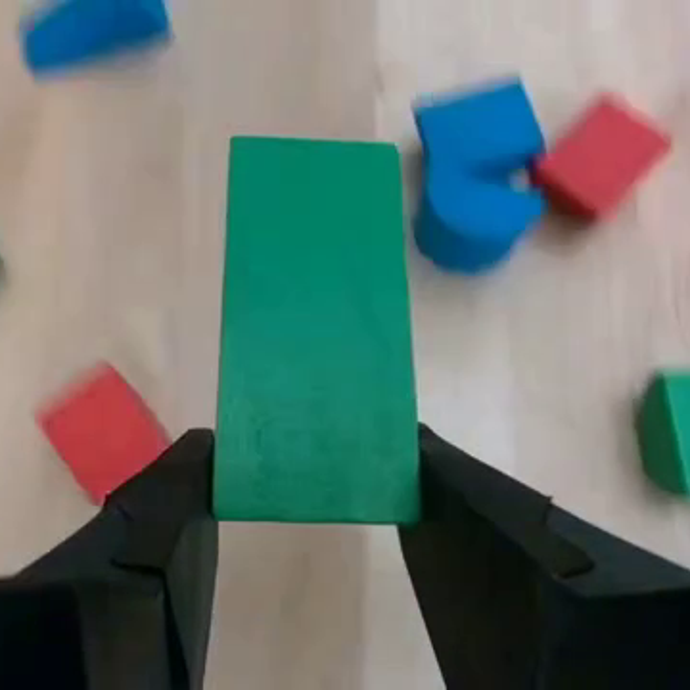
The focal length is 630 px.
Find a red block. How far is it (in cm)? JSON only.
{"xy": [597, 163], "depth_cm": 20.6}
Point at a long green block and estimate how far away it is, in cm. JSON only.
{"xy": [315, 424], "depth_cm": 9.2}
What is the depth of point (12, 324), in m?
0.232
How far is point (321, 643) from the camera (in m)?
0.190
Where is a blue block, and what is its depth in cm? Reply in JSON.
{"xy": [85, 29], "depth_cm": 25.7}
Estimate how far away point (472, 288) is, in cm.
21.9
